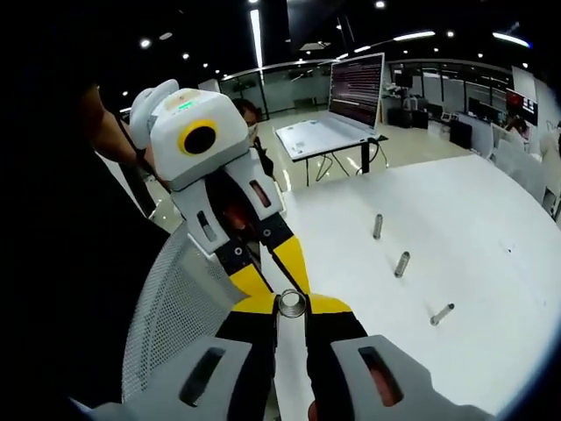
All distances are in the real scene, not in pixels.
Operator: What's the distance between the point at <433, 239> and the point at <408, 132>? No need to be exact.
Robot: 4545 millimeters
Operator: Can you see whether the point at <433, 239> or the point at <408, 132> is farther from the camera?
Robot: the point at <408, 132>
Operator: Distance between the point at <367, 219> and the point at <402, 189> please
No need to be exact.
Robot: 188 millimeters
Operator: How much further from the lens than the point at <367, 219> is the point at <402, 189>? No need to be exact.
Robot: 65 millimeters
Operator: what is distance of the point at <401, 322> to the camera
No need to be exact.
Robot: 208 millimeters
